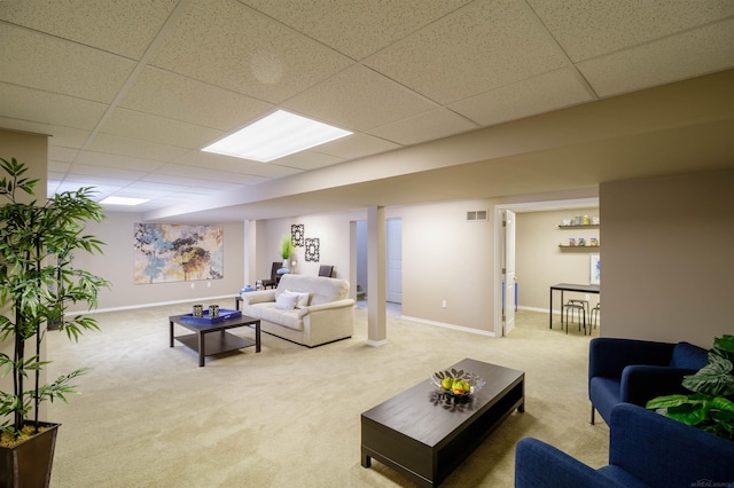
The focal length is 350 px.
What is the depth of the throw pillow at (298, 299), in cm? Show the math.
Opposite edges: (284, 292), (310, 294)
True size ≈ 42.6 cm
Size in pixels = √((310 - 284)² + (294 - 292)²) = 26 px
Distance from the camera = focal length · true size / size in pixels = 350 · 42.6 / 26 = 573.5 cm
